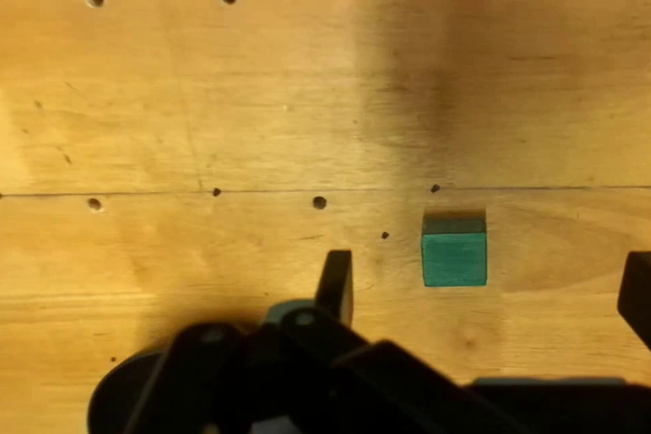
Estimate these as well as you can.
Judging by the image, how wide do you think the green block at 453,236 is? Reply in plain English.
The green block at 453,236: about 4.2 centimeters.

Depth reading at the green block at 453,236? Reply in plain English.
32.3 centimeters from the camera.

